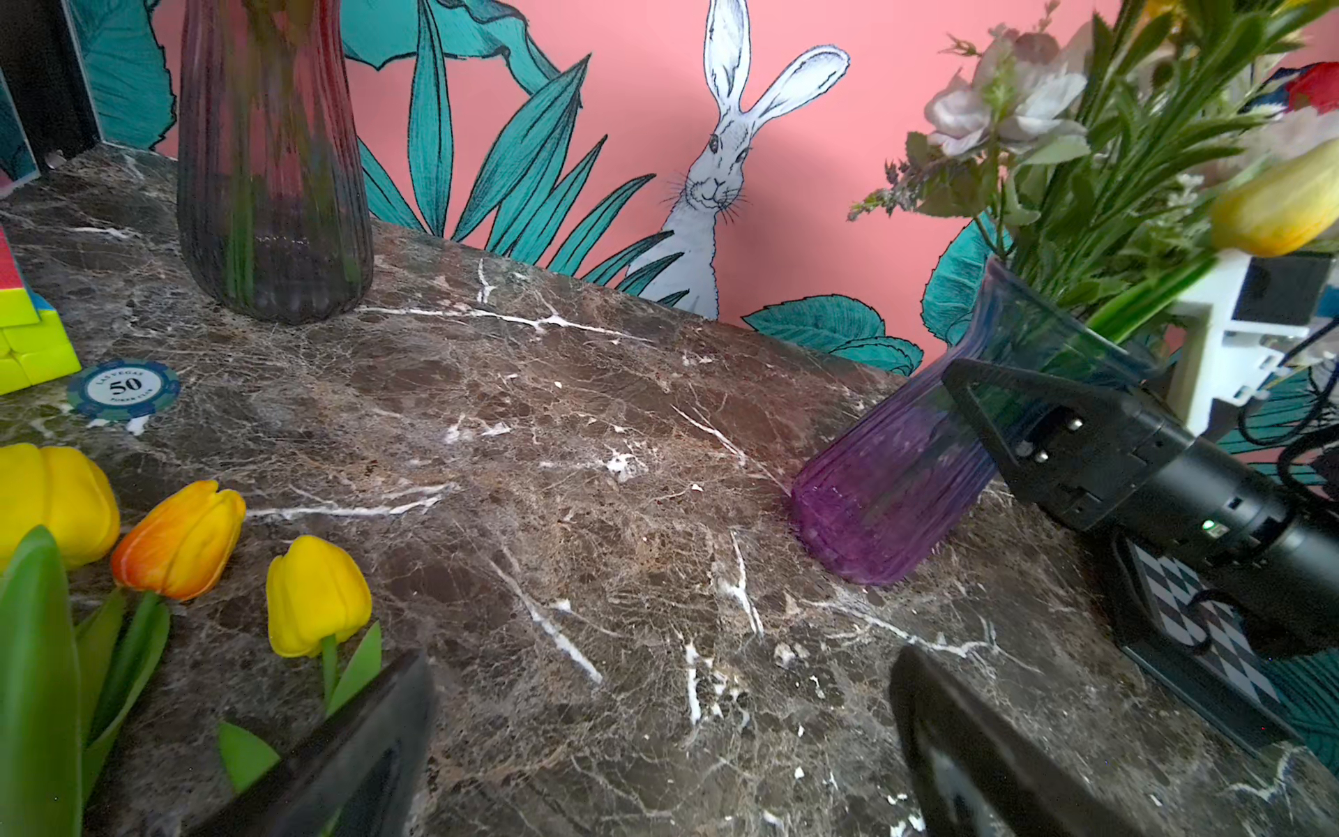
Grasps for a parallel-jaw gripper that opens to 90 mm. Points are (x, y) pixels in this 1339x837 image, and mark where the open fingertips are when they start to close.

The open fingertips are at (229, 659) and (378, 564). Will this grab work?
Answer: Yes

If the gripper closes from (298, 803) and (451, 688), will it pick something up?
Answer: No

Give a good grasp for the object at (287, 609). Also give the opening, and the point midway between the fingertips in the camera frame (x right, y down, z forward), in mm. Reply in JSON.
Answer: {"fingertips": [[243, 675], [393, 591]], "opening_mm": 57, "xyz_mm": [-144, 91, 203]}

